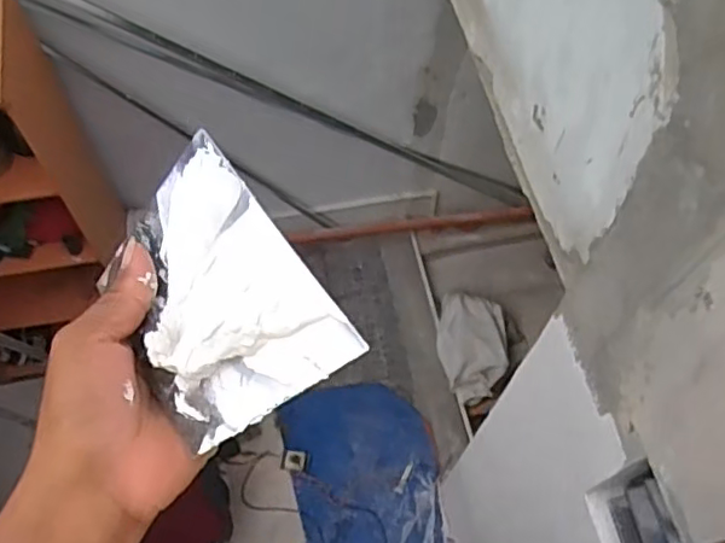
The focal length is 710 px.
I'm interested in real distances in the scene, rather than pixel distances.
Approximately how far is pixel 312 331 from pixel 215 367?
0.053 meters

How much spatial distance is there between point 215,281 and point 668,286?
2.824 ft

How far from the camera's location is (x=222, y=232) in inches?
13.54

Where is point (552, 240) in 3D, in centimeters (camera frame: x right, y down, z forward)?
(39.1, -6.3, 145.1)

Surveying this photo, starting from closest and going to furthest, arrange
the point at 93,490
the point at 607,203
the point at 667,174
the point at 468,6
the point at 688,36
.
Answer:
the point at 93,490
the point at 688,36
the point at 667,174
the point at 607,203
the point at 468,6

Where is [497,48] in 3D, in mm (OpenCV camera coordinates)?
(304, -502, 1593)

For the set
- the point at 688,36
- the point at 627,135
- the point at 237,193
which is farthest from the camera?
the point at 627,135

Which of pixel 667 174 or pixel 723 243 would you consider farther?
pixel 667 174

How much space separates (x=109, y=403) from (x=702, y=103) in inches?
31.25

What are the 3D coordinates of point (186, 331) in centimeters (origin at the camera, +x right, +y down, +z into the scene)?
(-8.0, 2.7, 32.2)

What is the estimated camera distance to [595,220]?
123.6cm

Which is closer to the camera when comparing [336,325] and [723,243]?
[336,325]

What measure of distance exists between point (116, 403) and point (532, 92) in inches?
50.21

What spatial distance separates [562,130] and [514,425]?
1.280 metres

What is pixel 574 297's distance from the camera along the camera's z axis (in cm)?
138.6

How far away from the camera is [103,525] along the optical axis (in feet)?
0.984

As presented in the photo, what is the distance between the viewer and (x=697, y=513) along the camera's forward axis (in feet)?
3.573

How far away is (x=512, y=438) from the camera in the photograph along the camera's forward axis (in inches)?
92.43

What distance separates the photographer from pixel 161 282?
13.99 inches

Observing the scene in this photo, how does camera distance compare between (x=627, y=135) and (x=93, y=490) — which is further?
(x=627, y=135)

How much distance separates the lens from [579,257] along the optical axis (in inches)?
53.07

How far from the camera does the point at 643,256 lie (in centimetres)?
108.2

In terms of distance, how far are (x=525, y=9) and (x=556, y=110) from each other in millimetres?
223
